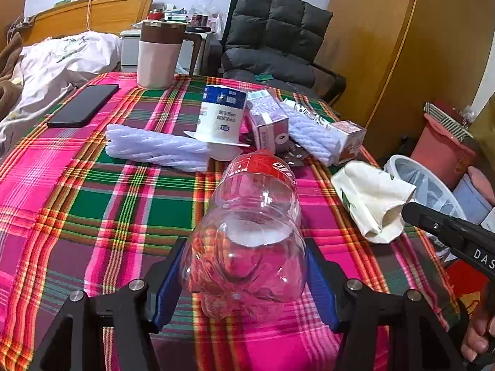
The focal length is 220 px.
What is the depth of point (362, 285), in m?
0.070
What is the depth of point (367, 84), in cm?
63.5
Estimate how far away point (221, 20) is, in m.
0.921
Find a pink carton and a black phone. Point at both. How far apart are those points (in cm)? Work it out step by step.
Pink carton: pixel (267, 120), depth ≈ 22.1 cm
Black phone: pixel (78, 112), depth ≈ 24.6 cm
Difference across the image ≈ 28.2 cm
Depth difference = 24.6 - 22.1 = 2.5 cm
Total distance = √(difference across the image² + depth difference²) = √(28.2² + 2.5²) = 28.3 cm
